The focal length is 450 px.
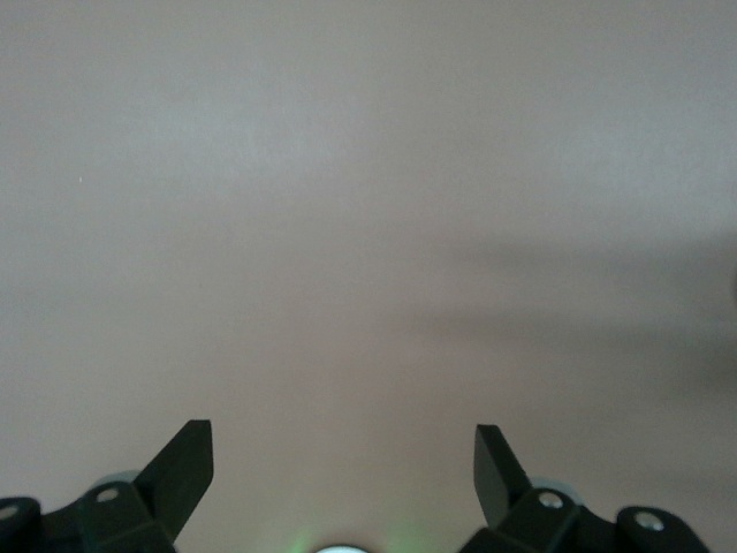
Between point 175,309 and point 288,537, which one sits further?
point 288,537

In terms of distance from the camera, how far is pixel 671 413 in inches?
24.06

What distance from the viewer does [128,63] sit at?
1.820 ft

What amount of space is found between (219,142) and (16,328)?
1.296 ft

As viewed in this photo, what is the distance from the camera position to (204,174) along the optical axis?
577 mm

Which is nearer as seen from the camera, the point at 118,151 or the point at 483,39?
the point at 483,39

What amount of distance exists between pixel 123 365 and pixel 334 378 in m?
0.30

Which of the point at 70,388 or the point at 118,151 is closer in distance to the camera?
the point at 118,151

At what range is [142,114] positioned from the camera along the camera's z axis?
0.57 meters

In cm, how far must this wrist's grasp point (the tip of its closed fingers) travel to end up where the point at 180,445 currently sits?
5.8

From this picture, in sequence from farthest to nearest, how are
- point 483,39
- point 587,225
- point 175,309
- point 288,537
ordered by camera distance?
point 288,537, point 175,309, point 587,225, point 483,39

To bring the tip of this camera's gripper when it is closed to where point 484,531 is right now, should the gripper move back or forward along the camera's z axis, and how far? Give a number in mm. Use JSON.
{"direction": "back", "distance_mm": 74}

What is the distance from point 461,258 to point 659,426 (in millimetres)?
367

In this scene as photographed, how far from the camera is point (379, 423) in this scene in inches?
24.80

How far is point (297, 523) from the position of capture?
66.3 centimetres

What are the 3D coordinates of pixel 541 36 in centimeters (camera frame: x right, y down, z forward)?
(20.5, -29.6, 53.4)

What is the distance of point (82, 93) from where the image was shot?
56.3 centimetres

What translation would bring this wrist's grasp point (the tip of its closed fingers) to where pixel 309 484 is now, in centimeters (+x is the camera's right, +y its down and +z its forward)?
(-8.2, 23.5, 48.7)

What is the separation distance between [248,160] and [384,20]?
0.786 feet

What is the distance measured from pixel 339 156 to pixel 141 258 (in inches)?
11.85

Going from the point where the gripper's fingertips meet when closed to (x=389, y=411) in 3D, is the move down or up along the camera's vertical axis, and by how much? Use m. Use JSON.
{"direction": "down", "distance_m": 0.121}

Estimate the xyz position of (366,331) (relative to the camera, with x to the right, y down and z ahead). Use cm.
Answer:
(-0.7, 6.7, 60.7)

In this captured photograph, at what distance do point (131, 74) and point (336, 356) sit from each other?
0.45 m

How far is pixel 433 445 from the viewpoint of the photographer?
632 millimetres

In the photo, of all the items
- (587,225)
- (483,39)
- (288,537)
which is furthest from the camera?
(288,537)

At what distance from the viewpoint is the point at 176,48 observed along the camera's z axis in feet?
1.80

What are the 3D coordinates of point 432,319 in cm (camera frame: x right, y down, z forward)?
(8.1, 5.1, 60.1)
